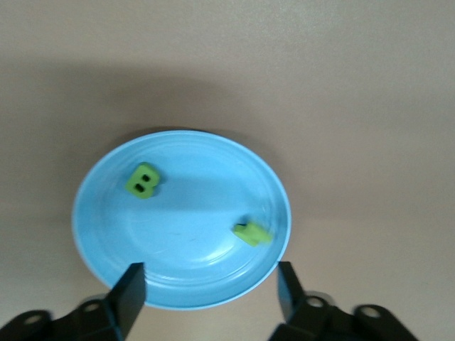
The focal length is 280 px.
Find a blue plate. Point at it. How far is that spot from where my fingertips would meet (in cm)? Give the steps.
Where the fingertips would meet: at (210, 271), depth ≈ 16.4 cm
Blue plate: at (217, 186), depth ≈ 26.1 cm
Forward = object depth − fingertip depth = 26.1 − 16.4 = 9.7 cm
Right of the fingertips ≈ 0.0 cm
Down from the fingertips ≈ -4.6 cm
Distance = √(forward² + right² + down²) = √(9.7² + 0.0² + (-4.6)²) = 10.7 cm
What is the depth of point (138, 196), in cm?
25.0
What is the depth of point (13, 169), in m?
0.242
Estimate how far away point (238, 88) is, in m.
0.231
